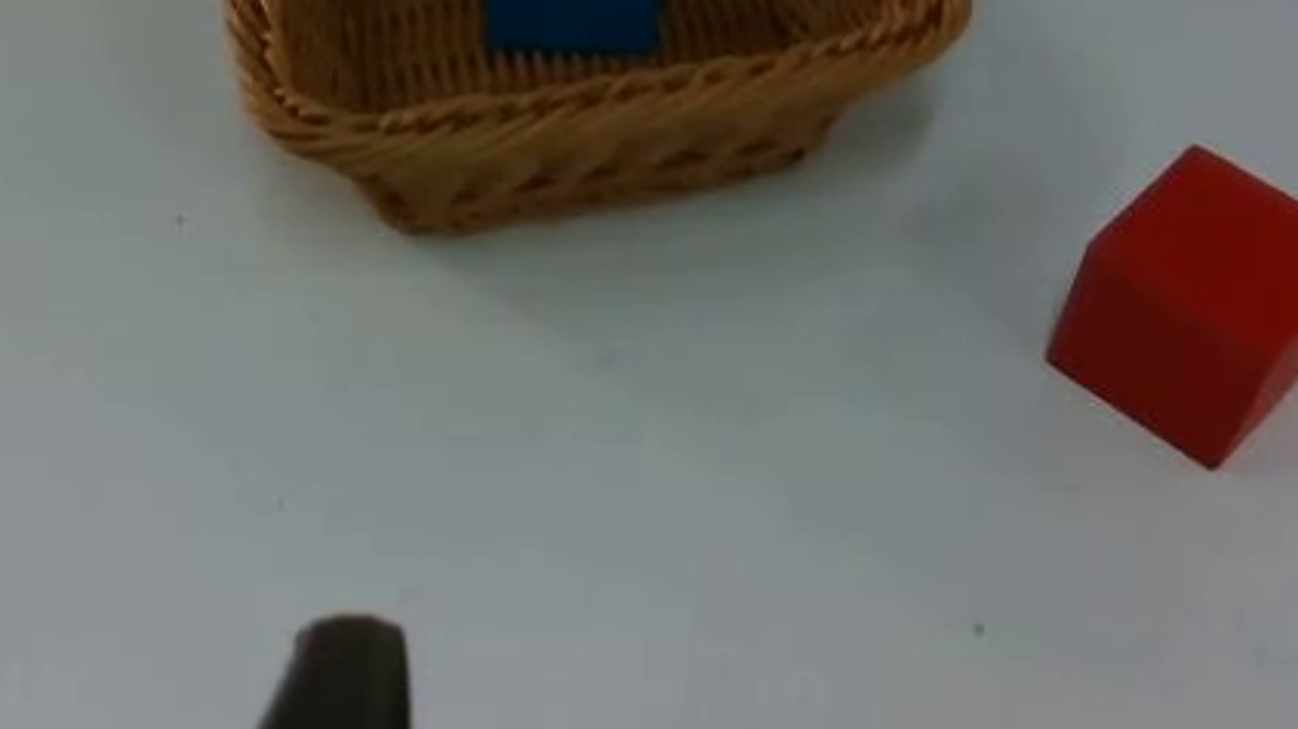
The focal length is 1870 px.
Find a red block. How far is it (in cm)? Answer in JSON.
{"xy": [1207, 296], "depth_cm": 44.5}
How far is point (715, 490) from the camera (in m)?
0.469
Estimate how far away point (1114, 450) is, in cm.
47.5
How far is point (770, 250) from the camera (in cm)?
52.0
